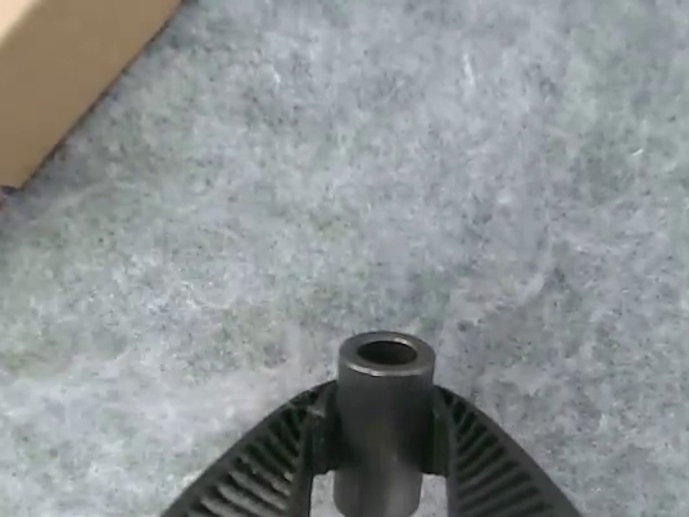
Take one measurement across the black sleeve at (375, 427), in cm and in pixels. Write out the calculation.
Physical size ≈ 1.9 cm
Edge pixels: (340, 427), (432, 429)
Apparent size = sqrt((432 - 340)^2 + (429 - 427)^2) = 92 px
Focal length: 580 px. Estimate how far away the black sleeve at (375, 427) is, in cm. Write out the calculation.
Depth = focal length * physical size / apparent size = 580 * 1.9 / 92 = 12.0 cm
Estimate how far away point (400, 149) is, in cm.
14.7
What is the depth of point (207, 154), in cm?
14.3
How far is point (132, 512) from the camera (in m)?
0.14
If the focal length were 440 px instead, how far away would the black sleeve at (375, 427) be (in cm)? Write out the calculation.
Depth = focal length * physical size / apparent size = 440 * 1.9 / 92 = 9.1 cm
